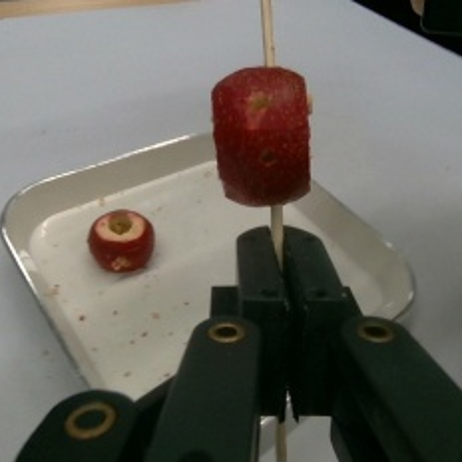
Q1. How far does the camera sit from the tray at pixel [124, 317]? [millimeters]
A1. 181 millimetres

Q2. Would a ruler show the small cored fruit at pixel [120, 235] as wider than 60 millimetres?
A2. no

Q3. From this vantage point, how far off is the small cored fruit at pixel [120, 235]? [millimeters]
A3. 188 millimetres

